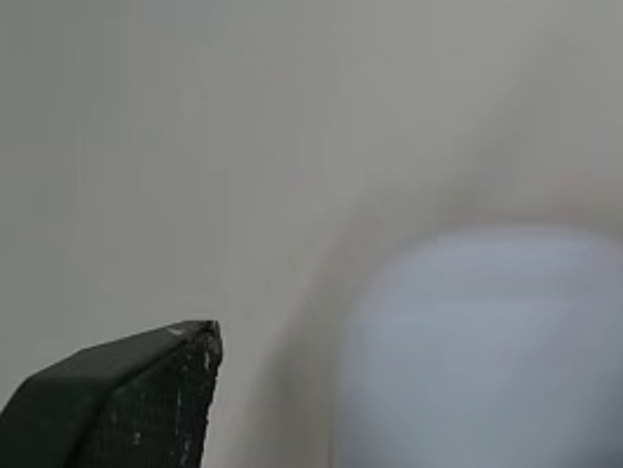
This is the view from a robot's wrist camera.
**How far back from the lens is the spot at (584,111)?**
118 millimetres

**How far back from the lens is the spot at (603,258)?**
101 millimetres

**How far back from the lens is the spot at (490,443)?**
89 millimetres

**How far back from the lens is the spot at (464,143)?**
119 millimetres

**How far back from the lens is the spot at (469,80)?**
124 millimetres

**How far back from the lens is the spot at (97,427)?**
70 millimetres

